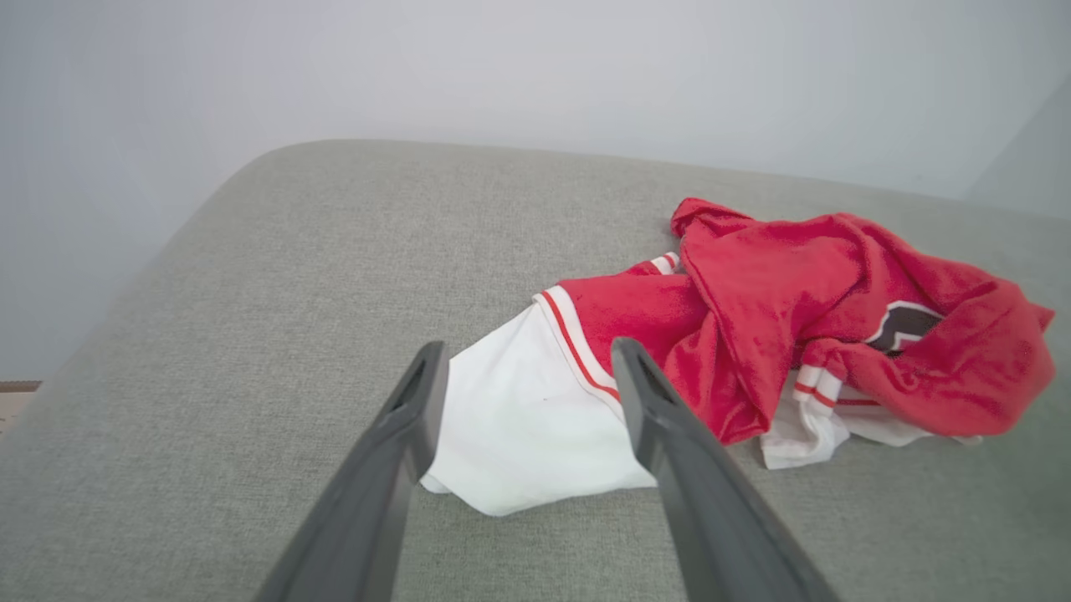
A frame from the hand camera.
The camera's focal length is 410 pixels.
What gripper opening do I need for the white sleeve at (x=518, y=418)?
Answer:
Just about 3.5 inches.
Camera-to-white sleeve at (x=518, y=418) range?
Answer:
8.2 inches from the camera.
